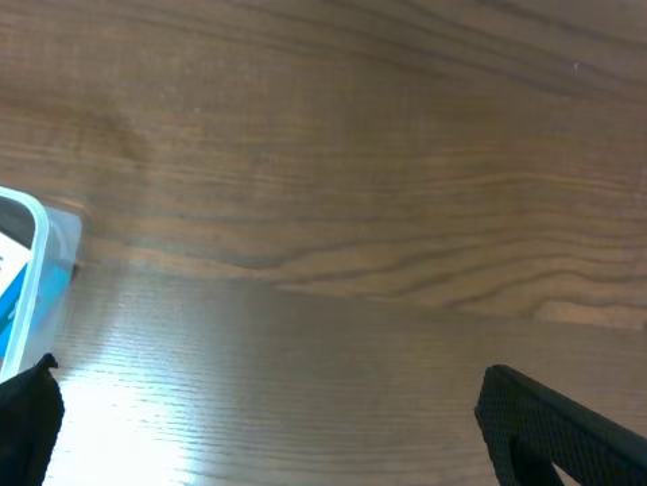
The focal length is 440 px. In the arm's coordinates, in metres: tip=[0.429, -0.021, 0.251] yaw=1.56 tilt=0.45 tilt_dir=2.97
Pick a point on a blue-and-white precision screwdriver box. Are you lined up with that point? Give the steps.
Blue-and-white precision screwdriver box: at (19, 238)
Going straight down, the gripper lands at: (242, 287)
Offset right in the image ≈ -0.178 m
Offset up in the image ≈ 0.039 m
Image right, in the arm's axes = (cos(yaw), sin(yaw)) = (cos(1.56), sin(1.56)) = (0.011, 1.000)
Image up, in the arm's axes = (-sin(yaw), cos(yaw)) = (-1.000, 0.011)
Move = offset right * image right + offset up * image up = -0.178 * (0.011, 1.000) + 0.039 * (-1.000, 0.011) = (-0.041, -0.178) m
New position = tip + move = (0.429, -0.021) + (-0.041, -0.178) = (0.388, -0.199) m
Length of the move = sqrt((-0.041)^2 + (-0.178)^2) = 0.183 m
Lined up (within 0.02 m)? 0.183 >= 0.02, so no
